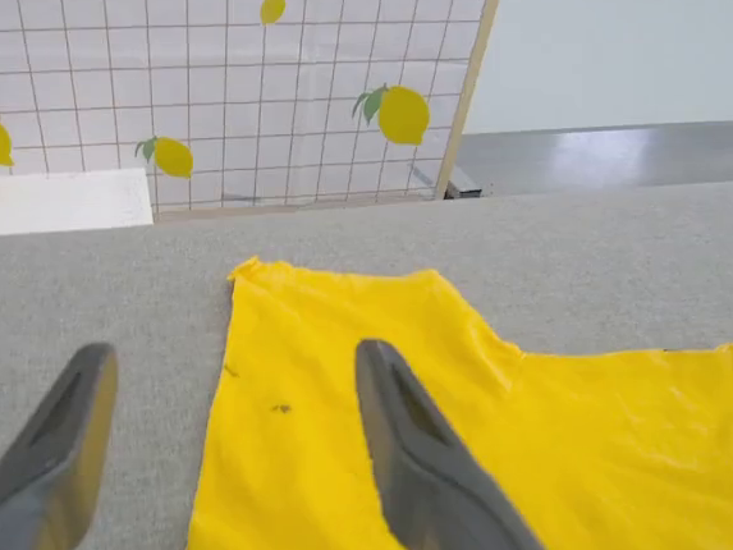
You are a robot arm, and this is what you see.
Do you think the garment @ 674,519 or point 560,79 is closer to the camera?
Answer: The garment @ 674,519
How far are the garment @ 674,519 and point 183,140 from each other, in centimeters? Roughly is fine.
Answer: About 76 centimeters
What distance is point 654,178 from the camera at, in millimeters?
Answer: About 1494 millimeters
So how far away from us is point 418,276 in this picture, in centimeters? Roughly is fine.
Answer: About 35 centimeters
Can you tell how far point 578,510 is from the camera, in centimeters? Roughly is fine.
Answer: About 25 centimeters
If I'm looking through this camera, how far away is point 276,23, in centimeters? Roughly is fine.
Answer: About 81 centimeters
